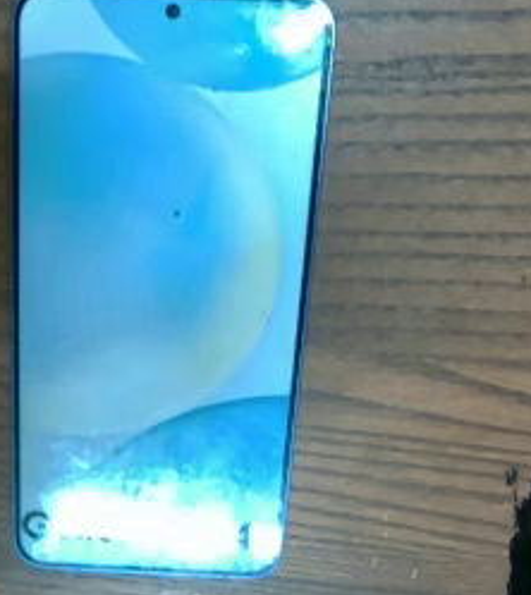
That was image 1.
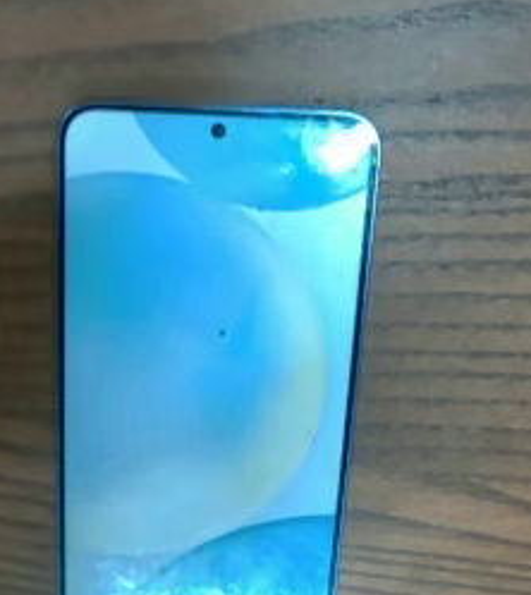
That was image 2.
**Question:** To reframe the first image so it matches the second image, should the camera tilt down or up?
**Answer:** Up.

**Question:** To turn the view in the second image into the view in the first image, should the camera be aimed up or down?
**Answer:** Down.

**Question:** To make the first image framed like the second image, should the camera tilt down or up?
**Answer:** Up.

